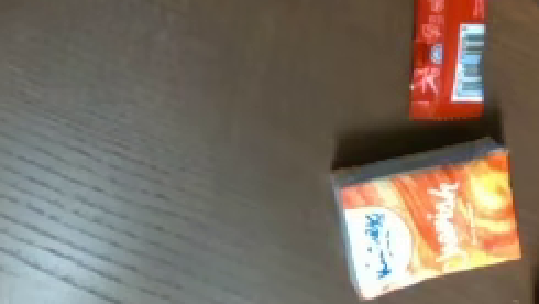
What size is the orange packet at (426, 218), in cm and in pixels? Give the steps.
Physical size ≈ 7.0 cm
Endpoints: (347, 236), (510, 201)
Apparent size = √((510 − 347)² + (236 − 201)²) = 167 px
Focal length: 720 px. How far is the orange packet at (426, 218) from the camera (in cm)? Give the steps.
Distance from the camera = focal length × physical size ÷ apparent size = 720 × 7.0 ÷ 167 = 30.2 cm
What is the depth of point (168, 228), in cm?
31.0
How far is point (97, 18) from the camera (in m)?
0.282
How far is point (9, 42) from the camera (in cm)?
27.9
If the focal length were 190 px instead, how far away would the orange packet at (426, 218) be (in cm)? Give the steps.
Distance from the camera = focal length × physical size ÷ apparent size = 190 × 7.0 ÷ 167 = 8.0 cm
